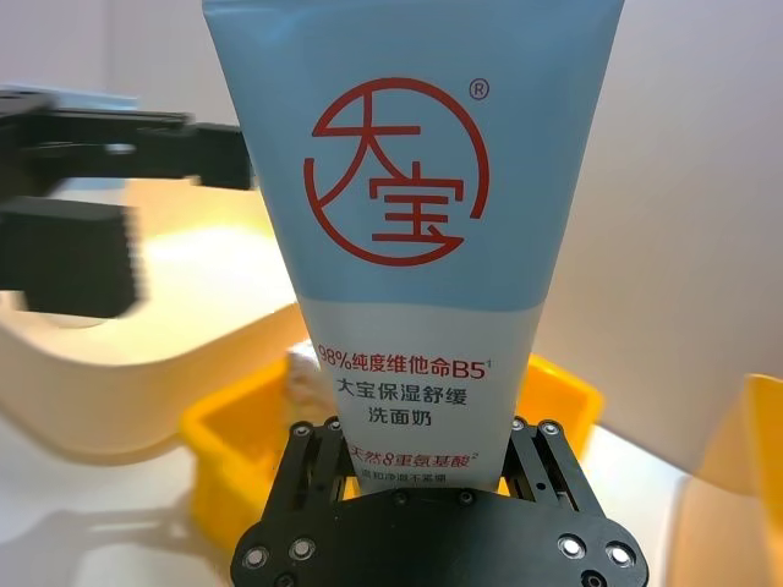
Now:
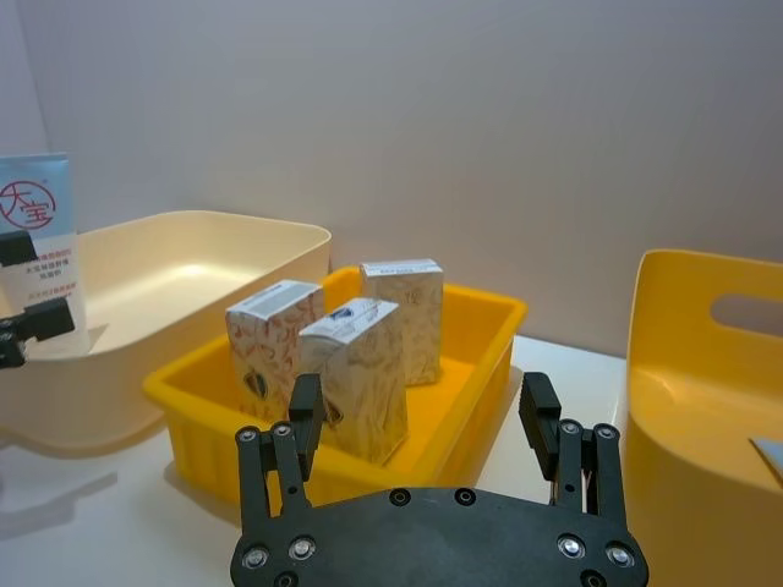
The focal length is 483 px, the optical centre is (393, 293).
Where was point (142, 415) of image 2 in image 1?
[162, 429]
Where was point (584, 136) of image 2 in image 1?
[719, 226]
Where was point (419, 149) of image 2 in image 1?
hidden
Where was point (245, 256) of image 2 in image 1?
hidden
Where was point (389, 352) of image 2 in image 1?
hidden
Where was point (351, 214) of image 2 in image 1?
hidden
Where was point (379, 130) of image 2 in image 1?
hidden
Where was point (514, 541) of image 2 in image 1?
on the gripper
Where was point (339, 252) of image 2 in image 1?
hidden
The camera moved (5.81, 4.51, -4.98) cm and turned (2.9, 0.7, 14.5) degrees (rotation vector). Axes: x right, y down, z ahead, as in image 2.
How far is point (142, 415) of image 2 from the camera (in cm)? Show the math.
Match in image 1: (162, 429)
Lens distortion: small
Without the rotation = (162, 429) rotated by (-2.9, -0.7, -14.5) degrees = (196, 512)
Shift in y = 512 - 415 = 97 px
Pixels from centre = 512 - 293 = 219 px
Depth = (focal length * move down - pixels from centre * move ahead) / shift = (483 * 4.51 - 219 * (-4.98)) / 97 = (2178.33 - (-1090.62)) / 97 = 3268.95 / 97 = 33.7 cm
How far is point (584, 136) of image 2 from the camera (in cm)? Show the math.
Match in image 1: (719, 226)
Lens distortion: small
Without the rotation = (719, 226) rotated by (-2.9, -0.7, -14.5) degrees = (684, 174)
Shift in x = 684 - 584 = 100 px
Pixels from centre = 684 - 393 = 291 px
Depth = (focal length * move right - pixels from centre * move ahead) / shift = (483 * 5.81 - 291 * (-4.98)) / 100 = (2806.23 - (-1449.18)) / 100 = 4255.41 / 100 = 42.6 cm
